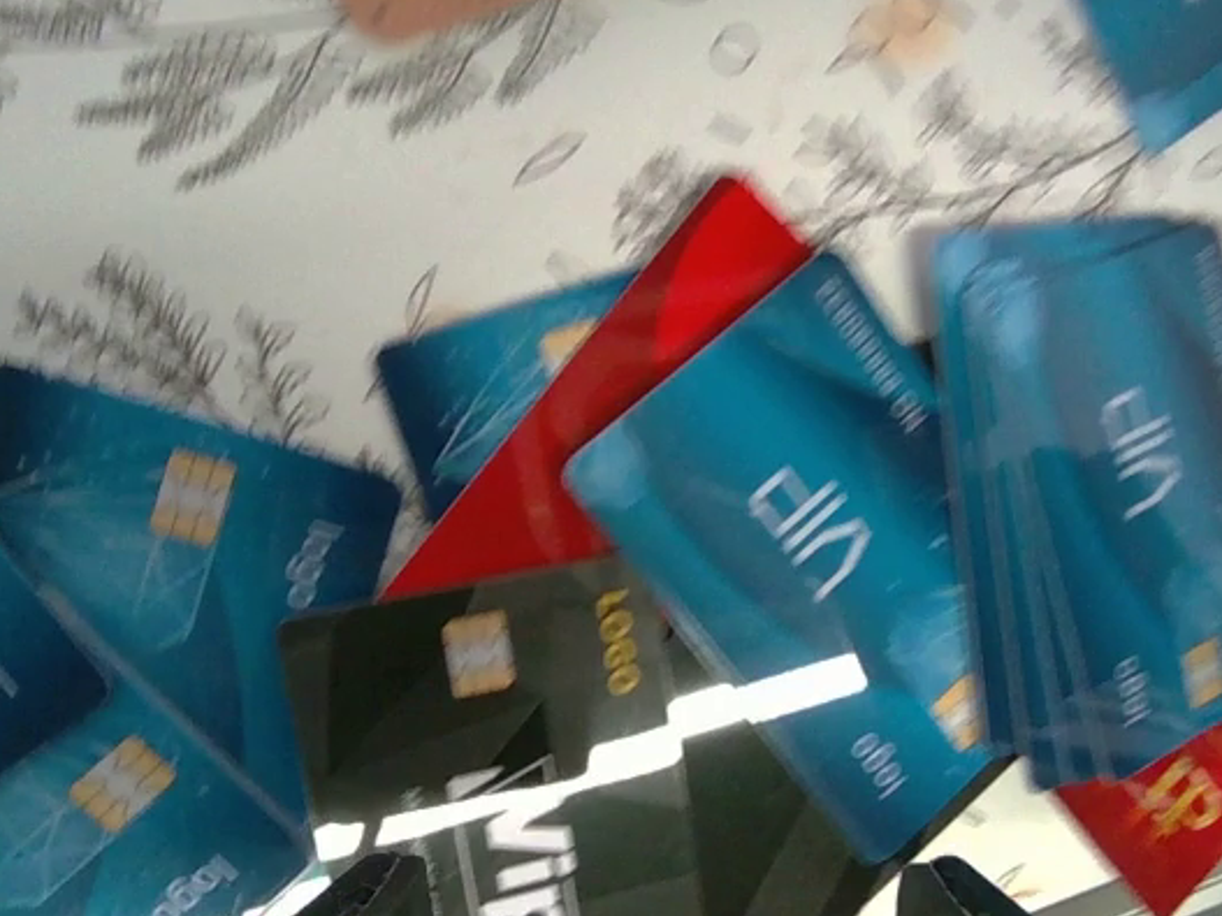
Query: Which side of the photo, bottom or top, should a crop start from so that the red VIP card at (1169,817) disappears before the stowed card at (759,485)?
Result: bottom
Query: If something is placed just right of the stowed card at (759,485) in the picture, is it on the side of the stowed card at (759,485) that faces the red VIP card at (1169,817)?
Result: yes
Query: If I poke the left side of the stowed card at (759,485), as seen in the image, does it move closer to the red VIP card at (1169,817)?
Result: yes
